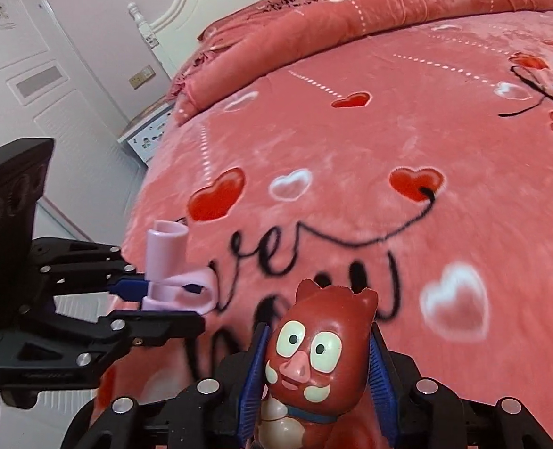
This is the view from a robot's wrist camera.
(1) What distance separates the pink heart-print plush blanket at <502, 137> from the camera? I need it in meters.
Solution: Its depth is about 0.223 meters.
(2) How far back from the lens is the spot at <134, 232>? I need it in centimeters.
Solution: Looks like 41.3 centimeters.
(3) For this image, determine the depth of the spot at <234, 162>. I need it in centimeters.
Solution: About 39.9 centimeters.
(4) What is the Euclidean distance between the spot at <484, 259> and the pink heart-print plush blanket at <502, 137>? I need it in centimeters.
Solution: I'd say 16.2 centimeters.
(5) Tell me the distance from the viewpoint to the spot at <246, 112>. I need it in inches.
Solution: I'd estimate 21.0 inches.
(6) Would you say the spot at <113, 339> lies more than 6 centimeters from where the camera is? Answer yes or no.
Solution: Yes
